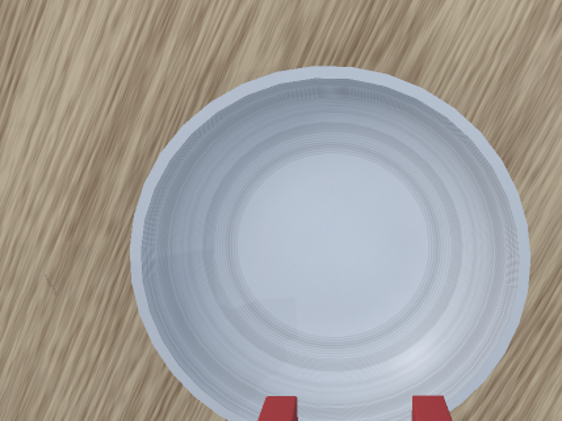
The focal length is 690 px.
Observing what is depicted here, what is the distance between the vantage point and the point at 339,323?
0.695 feet

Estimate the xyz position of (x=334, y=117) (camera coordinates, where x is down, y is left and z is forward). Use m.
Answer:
(-0.026, -0.015, 0.192)

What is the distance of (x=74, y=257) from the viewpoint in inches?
8.69

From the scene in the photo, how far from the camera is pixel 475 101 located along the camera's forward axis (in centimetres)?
19.6

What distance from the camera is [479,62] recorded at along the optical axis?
0.635ft

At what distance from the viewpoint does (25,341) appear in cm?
22.9

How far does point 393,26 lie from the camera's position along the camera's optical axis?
194 millimetres

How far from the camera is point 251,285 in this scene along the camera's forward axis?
21.2 centimetres

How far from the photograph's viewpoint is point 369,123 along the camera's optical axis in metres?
0.192

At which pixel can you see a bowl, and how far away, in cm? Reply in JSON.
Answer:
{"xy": [330, 253], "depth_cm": 20.7}
